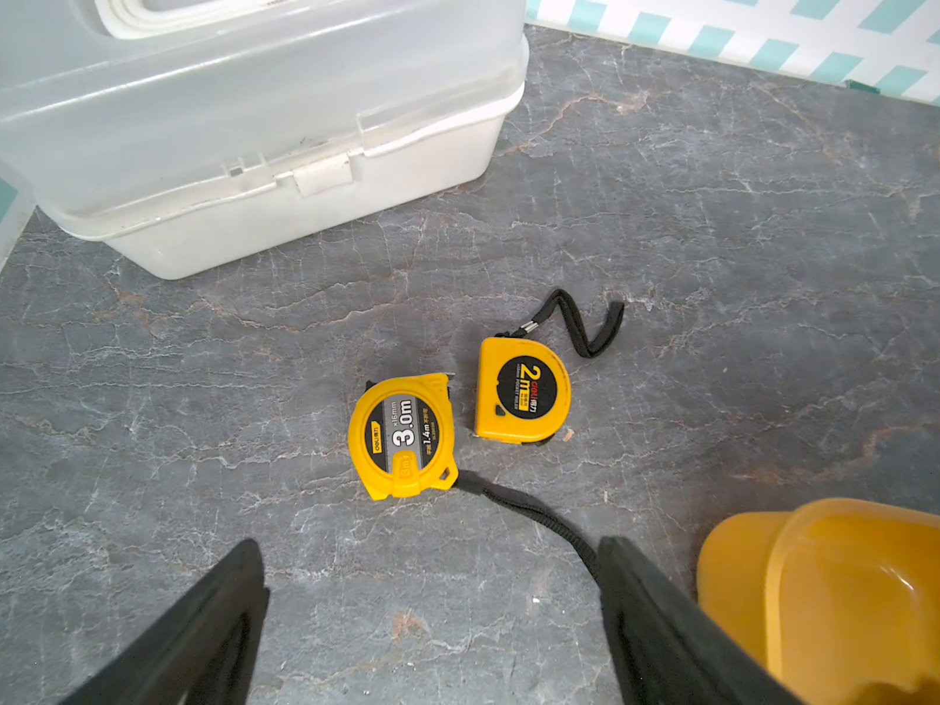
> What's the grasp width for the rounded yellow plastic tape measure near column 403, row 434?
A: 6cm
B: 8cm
A
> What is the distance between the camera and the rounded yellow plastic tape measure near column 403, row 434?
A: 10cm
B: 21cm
B
